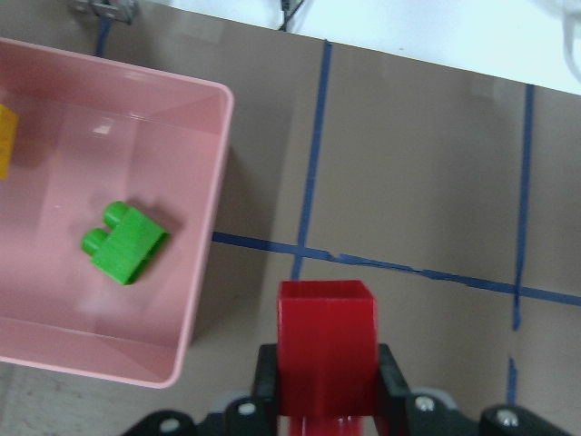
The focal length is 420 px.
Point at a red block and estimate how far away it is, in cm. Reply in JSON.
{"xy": [328, 318], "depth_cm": 13.0}
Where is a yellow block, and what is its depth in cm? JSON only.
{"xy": [9, 118], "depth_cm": 39.9}
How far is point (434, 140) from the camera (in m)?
0.464
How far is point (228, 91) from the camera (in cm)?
34.6
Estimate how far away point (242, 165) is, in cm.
44.2
